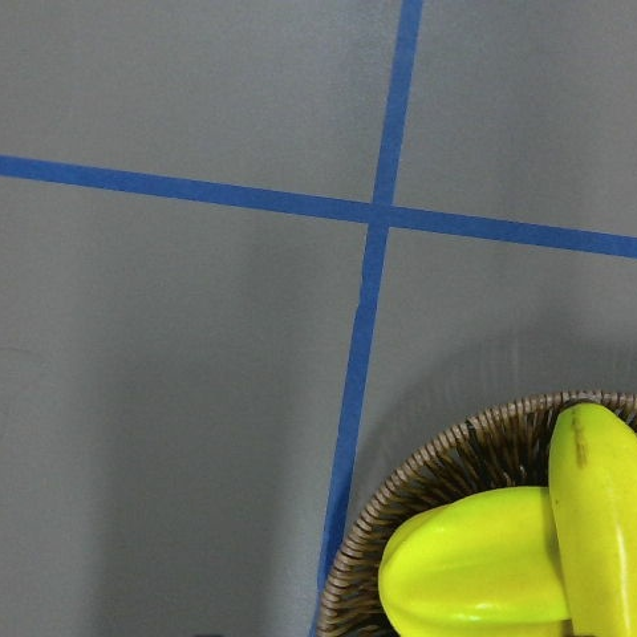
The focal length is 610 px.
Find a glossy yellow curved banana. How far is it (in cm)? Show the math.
Pixel: (471, 567)
Opposite edges: (382, 562), (558, 562)
Size in pixels = 558 - 382 = 176 px
Physical size: about 6.6 cm
Distance from the camera = focal length * physical size / size in pixels = 610 * 6.6 / 176 = 22.9 cm
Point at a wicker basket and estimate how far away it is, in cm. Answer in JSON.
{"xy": [498, 447], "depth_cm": 27.2}
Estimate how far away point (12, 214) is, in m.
0.305
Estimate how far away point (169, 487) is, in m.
0.303
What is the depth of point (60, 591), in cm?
30.4
